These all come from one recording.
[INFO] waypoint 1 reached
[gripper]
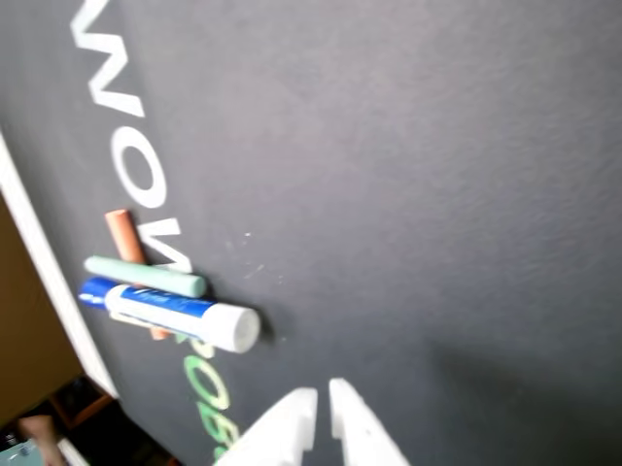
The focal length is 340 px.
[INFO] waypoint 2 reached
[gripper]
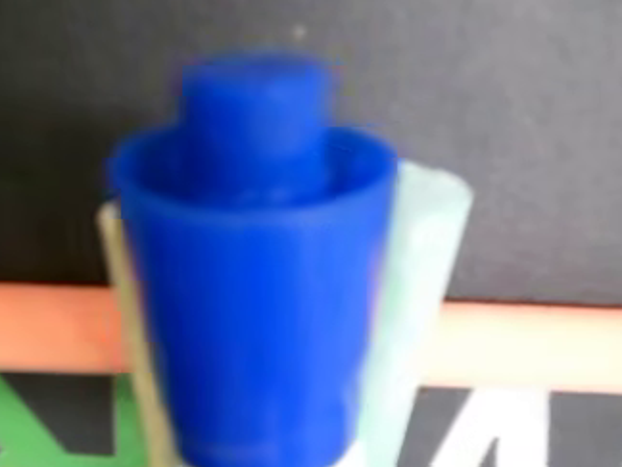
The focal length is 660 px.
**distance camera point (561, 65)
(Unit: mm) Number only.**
65

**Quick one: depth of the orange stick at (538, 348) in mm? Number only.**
67

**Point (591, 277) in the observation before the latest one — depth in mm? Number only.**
70

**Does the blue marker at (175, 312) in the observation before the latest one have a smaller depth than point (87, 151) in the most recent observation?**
no

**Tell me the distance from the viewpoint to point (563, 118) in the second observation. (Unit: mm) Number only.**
67

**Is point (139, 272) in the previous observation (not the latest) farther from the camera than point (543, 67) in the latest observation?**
yes

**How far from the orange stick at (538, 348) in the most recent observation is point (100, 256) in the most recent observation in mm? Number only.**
46

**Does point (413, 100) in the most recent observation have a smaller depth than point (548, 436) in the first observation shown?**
yes

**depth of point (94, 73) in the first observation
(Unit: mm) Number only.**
148

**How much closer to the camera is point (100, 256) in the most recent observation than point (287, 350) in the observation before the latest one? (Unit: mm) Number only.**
75

